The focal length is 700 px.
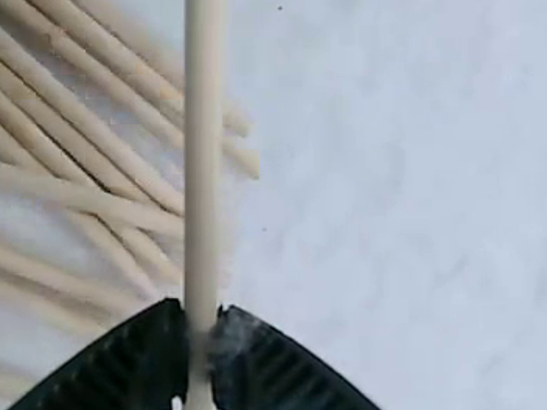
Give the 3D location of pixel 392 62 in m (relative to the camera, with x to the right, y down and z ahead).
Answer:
(0.034, -0.041, 0.211)

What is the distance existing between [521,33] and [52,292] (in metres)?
0.158

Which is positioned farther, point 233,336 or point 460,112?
point 460,112

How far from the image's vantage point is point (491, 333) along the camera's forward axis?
226 millimetres

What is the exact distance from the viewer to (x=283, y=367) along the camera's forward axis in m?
0.117

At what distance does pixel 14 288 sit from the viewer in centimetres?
18.2

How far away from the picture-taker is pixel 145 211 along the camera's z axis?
191 millimetres

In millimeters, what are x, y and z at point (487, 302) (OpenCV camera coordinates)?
(67, 31, 225)

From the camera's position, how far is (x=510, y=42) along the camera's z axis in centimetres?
22.2

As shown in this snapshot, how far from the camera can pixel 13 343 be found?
0.183 meters

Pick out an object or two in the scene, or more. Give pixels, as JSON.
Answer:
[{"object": "single chopstick", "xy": [201, 109]}]

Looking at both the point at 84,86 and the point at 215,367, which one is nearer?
the point at 215,367

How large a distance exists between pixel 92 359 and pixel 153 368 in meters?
0.010

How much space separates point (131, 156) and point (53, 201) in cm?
2.4

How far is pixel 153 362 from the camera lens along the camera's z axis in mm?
119

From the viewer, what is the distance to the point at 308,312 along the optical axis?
8.16 inches

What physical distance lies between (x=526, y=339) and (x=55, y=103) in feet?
0.529
